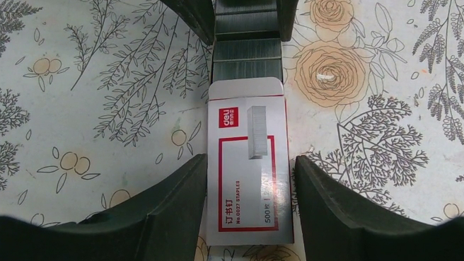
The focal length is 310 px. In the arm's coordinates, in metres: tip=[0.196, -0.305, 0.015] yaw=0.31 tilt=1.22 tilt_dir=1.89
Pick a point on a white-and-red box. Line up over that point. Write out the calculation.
White-and-red box: at (250, 214)
Going straight down, the gripper lands at: (252, 160)
Offset right in the picture ~ -0.001 m
Offset up in the picture ~ -0.025 m
Picture right, in the arm's axes = (cos(yaw), sin(yaw)) = (cos(0.31), sin(0.31)) = (0.952, 0.305)
Picture up, in the arm's axes = (-sin(yaw), cos(yaw)) = (-0.305, 0.952)
Move = offset right * picture right + offset up * picture up = -0.001 * (0.952, 0.305) + (-0.025) * (-0.305, 0.952) = (0.007, -0.024) m
Target = tip + move = (0.196, -0.305) + (0.007, -0.024) = (0.203, -0.329) m
Length of the move = sqrt(0.007**2 + (-0.024)**2) = 0.025 m
Lined up before the move (within 0.02 m)? 0.025 >= 0.02, so no
